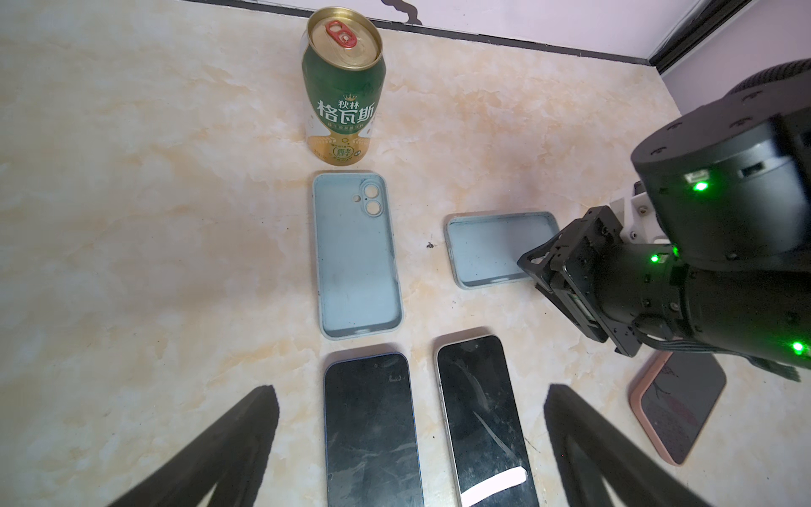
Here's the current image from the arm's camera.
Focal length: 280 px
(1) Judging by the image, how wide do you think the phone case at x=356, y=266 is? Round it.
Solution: The phone case at x=356, y=266 has a width of 3 inches.
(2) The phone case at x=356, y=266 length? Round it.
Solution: The longest side of the phone case at x=356, y=266 is approximately 6 inches.
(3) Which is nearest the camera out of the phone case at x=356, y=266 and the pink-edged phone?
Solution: Of the phone case at x=356, y=266 and the pink-edged phone, the camera is closer to the phone case.
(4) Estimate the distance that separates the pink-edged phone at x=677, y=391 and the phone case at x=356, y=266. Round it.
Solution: A straight line from the pink-edged phone at x=677, y=391 to the phone case at x=356, y=266 would be 15 inches long.
